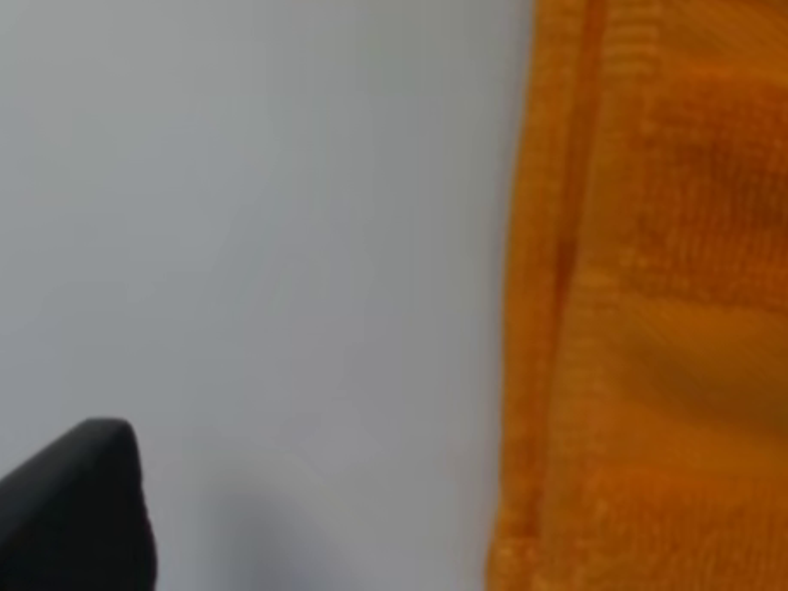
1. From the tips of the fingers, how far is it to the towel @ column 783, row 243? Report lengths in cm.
4.0
